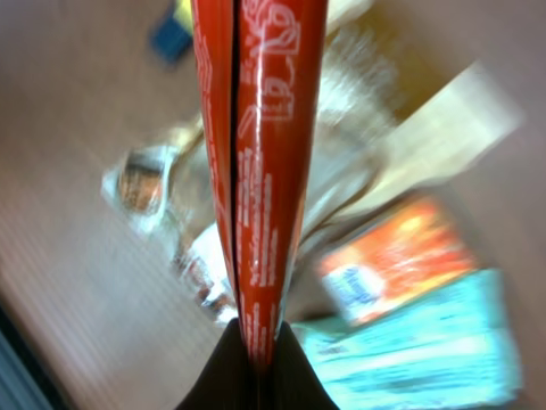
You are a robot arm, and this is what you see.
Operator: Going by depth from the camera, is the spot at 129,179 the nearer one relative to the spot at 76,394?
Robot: Yes.
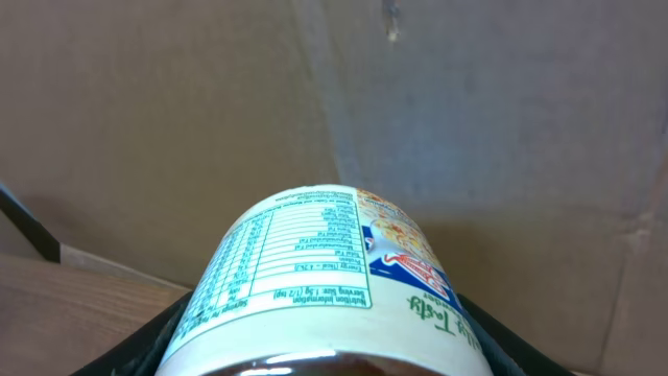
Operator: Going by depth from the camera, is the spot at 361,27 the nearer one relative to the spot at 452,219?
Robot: Yes.
